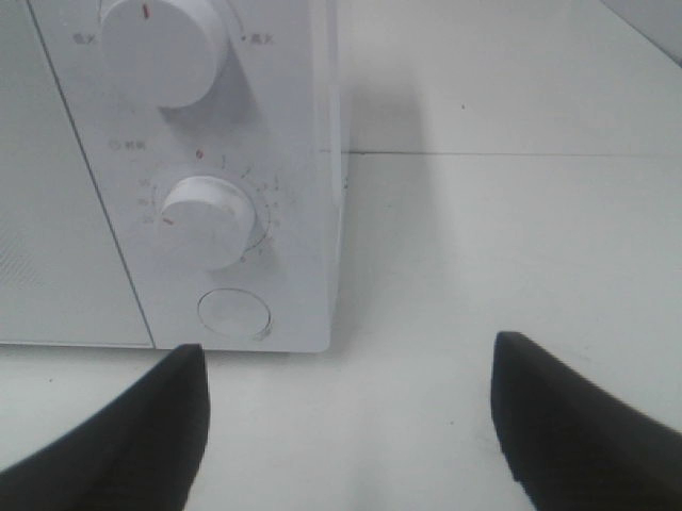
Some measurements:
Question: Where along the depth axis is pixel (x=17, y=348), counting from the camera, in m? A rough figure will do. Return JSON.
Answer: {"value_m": 0.29}

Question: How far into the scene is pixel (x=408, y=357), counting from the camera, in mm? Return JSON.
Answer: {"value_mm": 300}

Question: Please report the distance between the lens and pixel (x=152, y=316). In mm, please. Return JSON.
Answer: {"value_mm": 266}

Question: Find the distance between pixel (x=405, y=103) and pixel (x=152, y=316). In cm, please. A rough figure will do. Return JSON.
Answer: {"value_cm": 40}

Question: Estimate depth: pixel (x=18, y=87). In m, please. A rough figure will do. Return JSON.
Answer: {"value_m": 0.20}

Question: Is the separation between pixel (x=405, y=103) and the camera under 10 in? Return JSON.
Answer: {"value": false}

